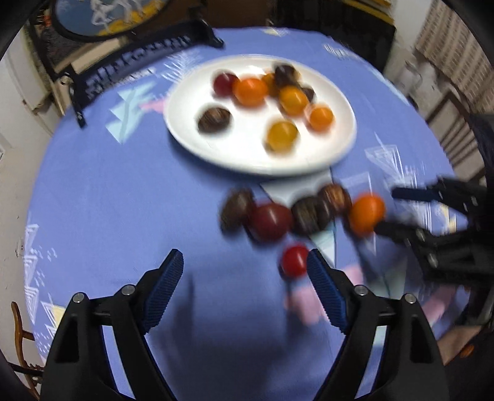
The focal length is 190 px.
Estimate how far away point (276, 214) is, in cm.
14.9
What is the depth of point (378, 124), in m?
0.250
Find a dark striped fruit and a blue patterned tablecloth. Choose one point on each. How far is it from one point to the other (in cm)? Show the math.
Dark striped fruit: pixel (236, 210), depth ≈ 15.3 cm
Blue patterned tablecloth: pixel (123, 200), depth ≈ 19.1 cm
Offset across the image ≈ 13.6 cm
Depth offset = 19.1 − 15.3 = 3.8 cm
Distance = √(offset across the image² + depth offset²) = √(13.6² + 3.8²) = 14.1 cm
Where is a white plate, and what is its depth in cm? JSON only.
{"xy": [234, 151], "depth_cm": 20.8}
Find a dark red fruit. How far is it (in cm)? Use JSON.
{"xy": [271, 221], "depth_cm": 14.8}
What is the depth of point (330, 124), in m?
0.206
